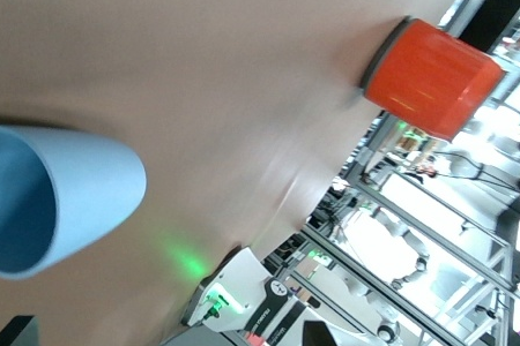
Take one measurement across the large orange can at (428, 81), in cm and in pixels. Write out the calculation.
Real size ≈ 17.3 cm
Endpoints: (405, 121), (454, 38)
Size in pixels = √((454 − 405)² + (121 − 38)²) = 96 px
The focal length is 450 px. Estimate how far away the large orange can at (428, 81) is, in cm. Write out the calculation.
Distance = focal length × real size ÷ size in pixels = 450 × 17.3 ÷ 96 = 81.1 cm
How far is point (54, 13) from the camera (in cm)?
23.2
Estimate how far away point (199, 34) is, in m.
0.349
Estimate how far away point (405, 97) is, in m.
0.850
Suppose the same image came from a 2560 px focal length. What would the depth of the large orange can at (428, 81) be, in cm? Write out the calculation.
Distance = focal length × real size ÷ size in pixels = 2560 × 17.3 ÷ 96 = 461.3 cm
